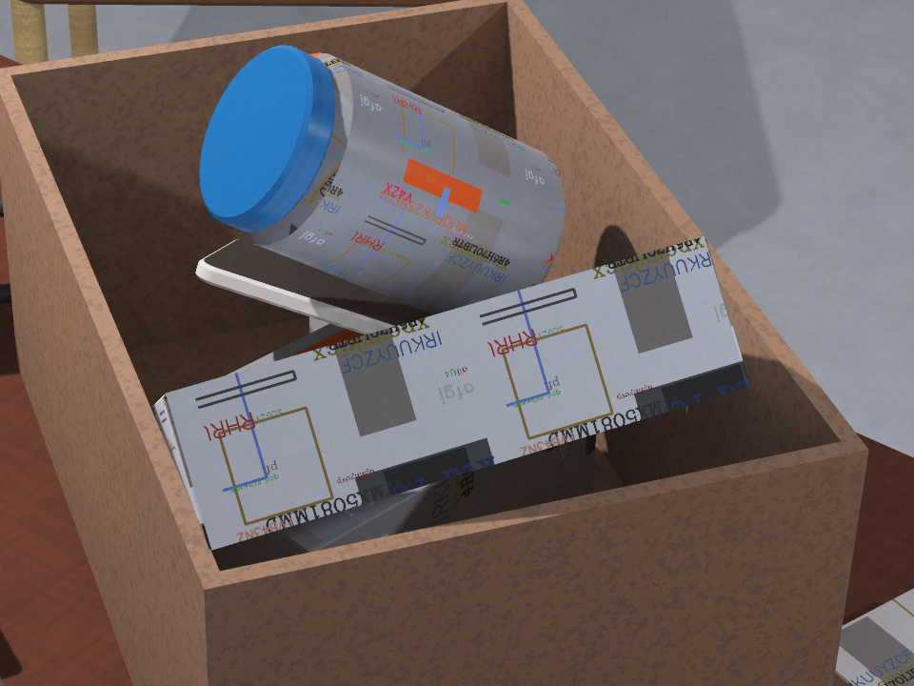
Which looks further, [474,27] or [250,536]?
[474,27]

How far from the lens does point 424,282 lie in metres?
1.11

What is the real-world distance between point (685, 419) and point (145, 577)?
0.26 meters

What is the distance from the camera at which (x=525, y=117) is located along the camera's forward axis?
1262mm

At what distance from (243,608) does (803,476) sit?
21.9cm

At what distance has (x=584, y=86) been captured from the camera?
1193 millimetres

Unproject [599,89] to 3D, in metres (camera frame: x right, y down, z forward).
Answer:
(0.159, -0.284, 2.881)

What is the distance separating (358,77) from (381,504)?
0.18 metres

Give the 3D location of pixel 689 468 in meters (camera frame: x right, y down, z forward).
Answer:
(0.103, 0.055, 1.136)

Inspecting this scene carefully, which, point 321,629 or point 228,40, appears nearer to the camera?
point 321,629

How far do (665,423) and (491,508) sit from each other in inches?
3.41

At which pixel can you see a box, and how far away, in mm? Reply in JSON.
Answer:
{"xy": [451, 393], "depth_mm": 938}

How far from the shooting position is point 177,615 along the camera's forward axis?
966mm

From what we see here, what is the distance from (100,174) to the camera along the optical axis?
4.050ft

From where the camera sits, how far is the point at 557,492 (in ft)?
3.87

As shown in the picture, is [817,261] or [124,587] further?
[817,261]

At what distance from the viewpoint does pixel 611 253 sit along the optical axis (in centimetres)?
118.1

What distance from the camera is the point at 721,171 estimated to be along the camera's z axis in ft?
9.02
